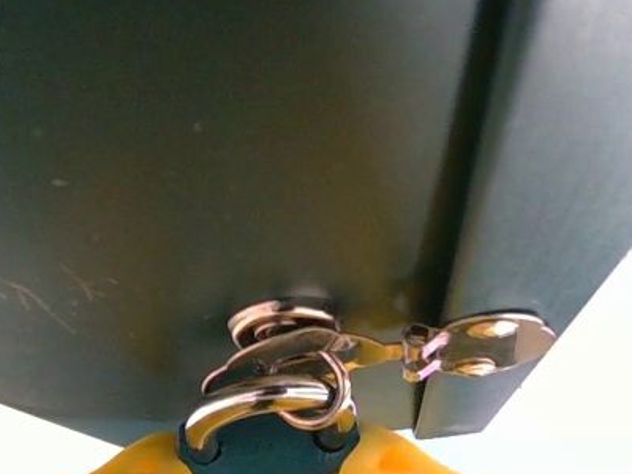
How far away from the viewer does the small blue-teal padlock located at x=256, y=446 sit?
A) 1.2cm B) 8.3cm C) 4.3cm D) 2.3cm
B
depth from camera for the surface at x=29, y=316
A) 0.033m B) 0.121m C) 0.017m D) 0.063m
D
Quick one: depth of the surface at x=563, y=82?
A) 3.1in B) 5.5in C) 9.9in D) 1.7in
D
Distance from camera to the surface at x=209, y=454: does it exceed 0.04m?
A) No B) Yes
B
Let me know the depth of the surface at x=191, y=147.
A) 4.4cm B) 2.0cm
A
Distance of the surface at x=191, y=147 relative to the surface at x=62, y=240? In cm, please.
1.7cm.
